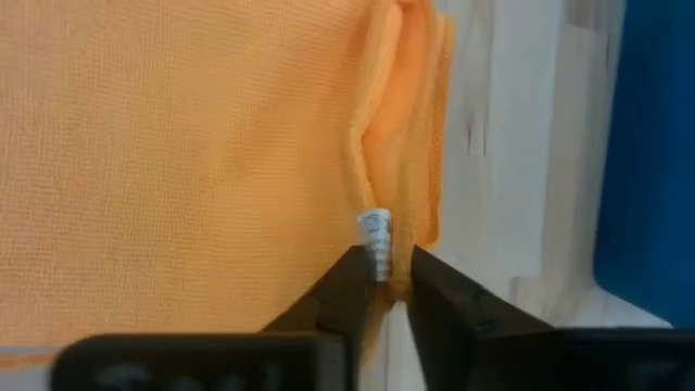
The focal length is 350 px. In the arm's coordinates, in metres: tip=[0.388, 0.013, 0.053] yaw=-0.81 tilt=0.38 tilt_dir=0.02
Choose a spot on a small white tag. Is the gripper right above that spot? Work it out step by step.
Small white tag: at (377, 241)
Spot straight below the gripper: (381, 257)
Offset right in the picture ≈ -0.003 m
Offset up in the picture ≈ 0.006 m
Picture right, in the arm's axes = (cos(yaw), sin(yaw)) = (cos(-0.81), sin(-0.81)) = (0.689, -0.724)
Picture up, in the arm's axes = (-sin(yaw), cos(yaw)) = (0.724, 0.689)
Move = offset right × picture right + offset up × picture up = -0.003 × (0.689, -0.724) + 0.006 × (0.724, 0.689) = (0.002, 0.006) m
New position = tip + move = (0.388, 0.013) + (0.002, 0.006) = (0.390, 0.019) m
Distance to move = √(0.002² + 0.006²) = 0.006 m
Lined up (within 0.02 m)? 0.006 < 0.02, so yes
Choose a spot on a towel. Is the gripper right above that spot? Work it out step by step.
Towel: at (197, 142)
Spot straight below the gripper: (381, 257)
Offset right in the picture ≈ -0.060 m
Offset up in the picture ≈ 0.037 m
Picture right, in the arm's axes = (cos(yaw), sin(yaw)) = (cos(-0.81), sin(-0.81)) = (0.689, -0.724)
Picture up, in the arm's axes = (-sin(yaw), cos(yaw)) = (0.724, 0.689)
Move = offset right × picture right + offset up × picture up = -0.060 × (0.689, -0.724) + 0.037 × (0.724, 0.689) = (-0.015, 0.069) m
New position = tip + move = (0.388, 0.013) + (-0.015, 0.069) = (0.373, 0.082) m
Distance to move = √((-0.015)² + 0.069²) = 0.071 m
Lined up (within 0.02 m)? 0.071 ≥ 0.02, so no
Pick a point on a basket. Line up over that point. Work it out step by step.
Basket: at (652, 153)
Spot straight below the gripper: (381, 257)
Offset right in the picture ≈ 0.175 m
Offset up in the picture ≈ 0.037 m
Picture right, in the arm's axes = (cos(yaw), sin(yaw)) = (cos(-0.81), sin(-0.81)) = (0.689, -0.724)
Picture up, in the arm's axes = (-sin(yaw), cos(yaw)) = (0.724, 0.689)
Move = offset right × picture right + offset up × picture up = 0.175 × (0.689, -0.724) + 0.037 × (0.724, 0.689) = (0.147, -0.101) m
New position = tip + move = (0.388, 0.013) + (0.147, -0.101) = (0.535, -0.088) m
Distance to move = √(0.147² + (-0.101)²) = 0.178 m
Lined up already (within 0.02 m)? 0.178 ≥ 0.02, so no
